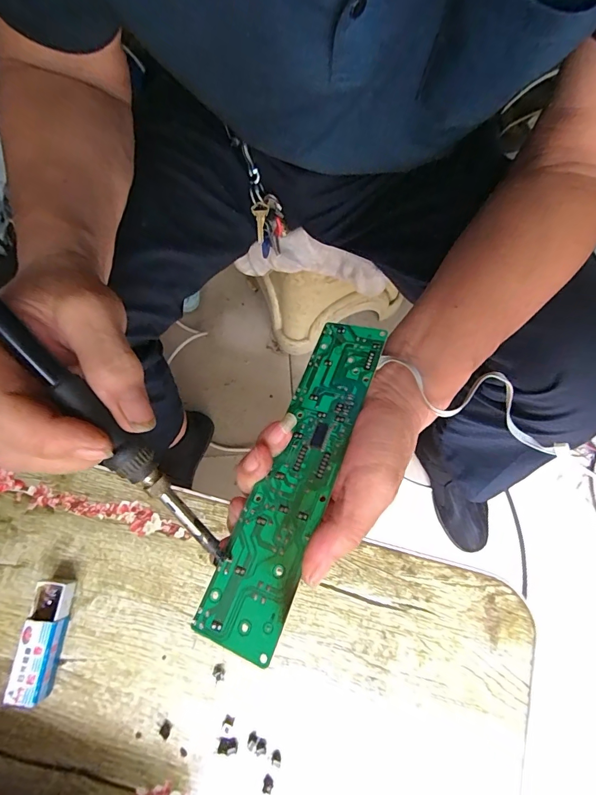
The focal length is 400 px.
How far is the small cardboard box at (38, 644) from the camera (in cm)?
27.0
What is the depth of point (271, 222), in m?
0.485
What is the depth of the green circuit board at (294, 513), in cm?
23.9
